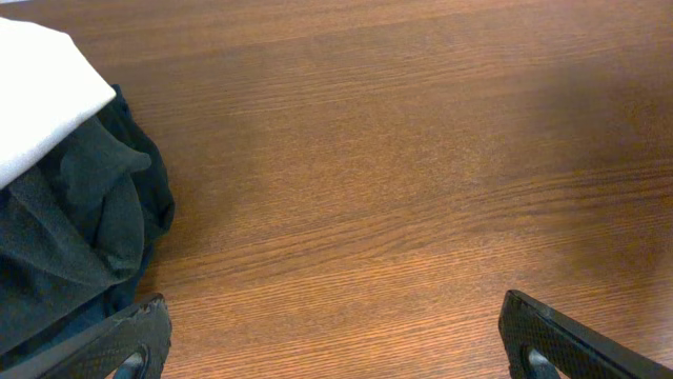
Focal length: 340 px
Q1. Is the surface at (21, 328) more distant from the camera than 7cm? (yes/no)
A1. yes

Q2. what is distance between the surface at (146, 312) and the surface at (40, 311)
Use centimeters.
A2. 15.1cm

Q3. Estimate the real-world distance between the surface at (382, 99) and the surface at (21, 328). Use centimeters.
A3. 32.7cm

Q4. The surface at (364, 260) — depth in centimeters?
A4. 28.2cm

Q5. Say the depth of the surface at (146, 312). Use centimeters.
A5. 8.4cm

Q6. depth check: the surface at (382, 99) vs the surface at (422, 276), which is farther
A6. the surface at (382, 99)

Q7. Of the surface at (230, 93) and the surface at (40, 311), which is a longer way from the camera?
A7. the surface at (230, 93)

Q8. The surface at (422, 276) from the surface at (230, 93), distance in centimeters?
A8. 26.9cm

